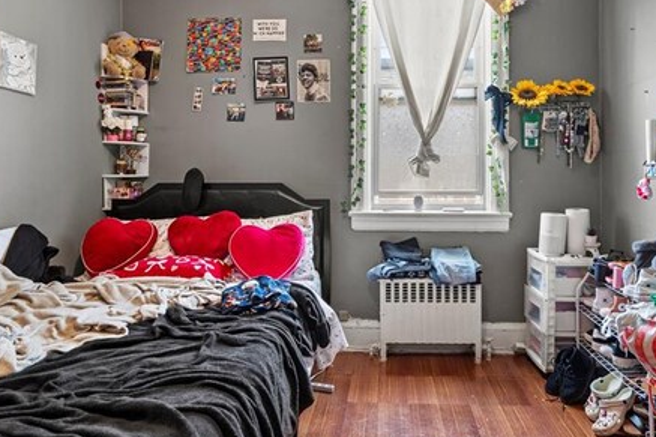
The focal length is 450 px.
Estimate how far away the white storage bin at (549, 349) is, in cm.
270.3
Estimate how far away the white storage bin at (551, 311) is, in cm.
268.6
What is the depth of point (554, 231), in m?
2.76
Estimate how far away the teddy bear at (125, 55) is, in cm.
305.7
